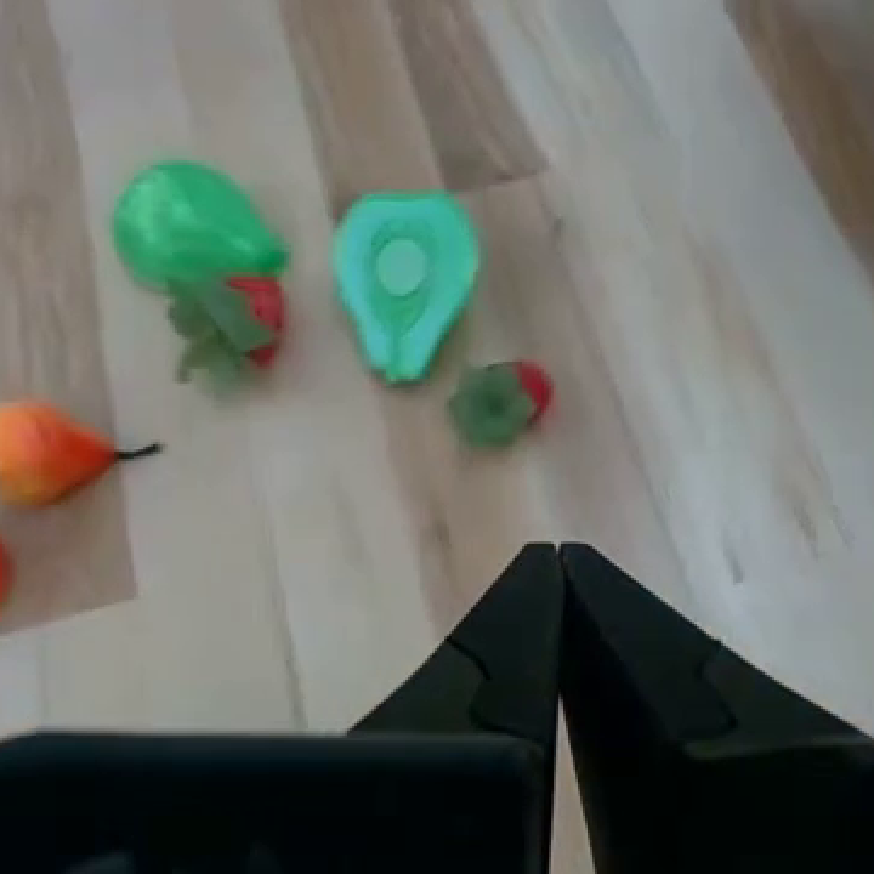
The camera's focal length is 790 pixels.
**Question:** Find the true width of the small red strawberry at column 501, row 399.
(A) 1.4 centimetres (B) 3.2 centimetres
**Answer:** B

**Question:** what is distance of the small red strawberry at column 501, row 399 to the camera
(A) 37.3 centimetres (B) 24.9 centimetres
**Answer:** B

